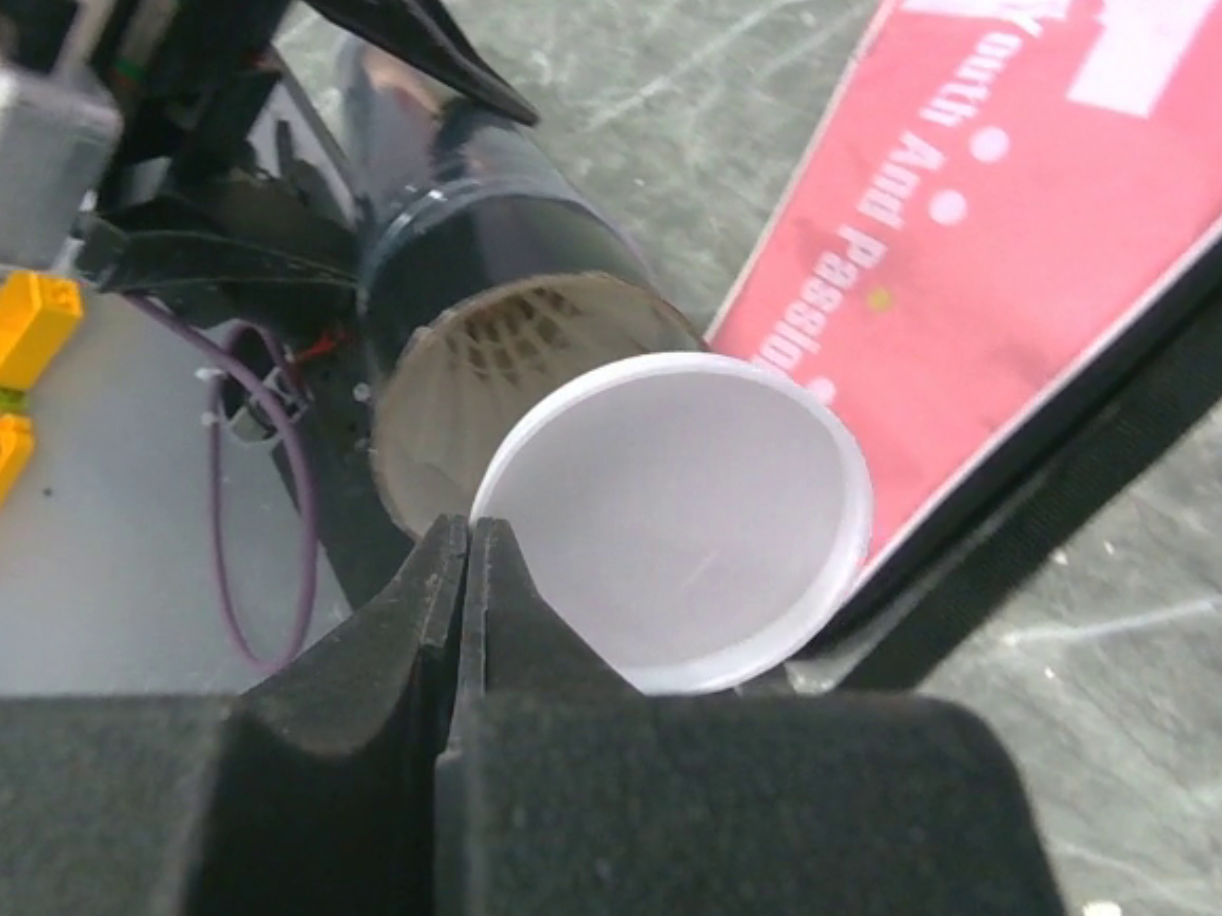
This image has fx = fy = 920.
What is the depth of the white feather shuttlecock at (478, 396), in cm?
17.0
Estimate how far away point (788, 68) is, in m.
0.40
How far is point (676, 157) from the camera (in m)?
0.42
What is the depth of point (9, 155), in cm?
17.6
